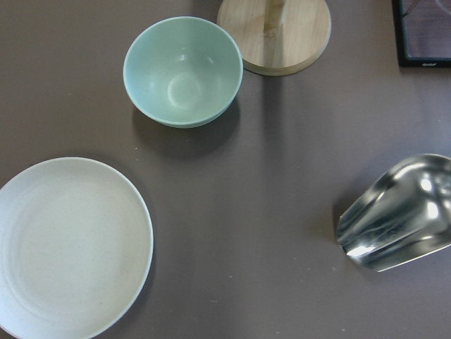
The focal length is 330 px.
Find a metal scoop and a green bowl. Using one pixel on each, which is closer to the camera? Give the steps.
Metal scoop: pixel (398, 222), depth ~ 34.8 cm
Green bowl: pixel (184, 63), depth ~ 40.8 cm
Comparison: 34.8 < 40.8
Closer to the camera: metal scoop
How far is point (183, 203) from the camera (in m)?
0.38
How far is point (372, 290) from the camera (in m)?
0.35
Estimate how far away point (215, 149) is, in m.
0.40
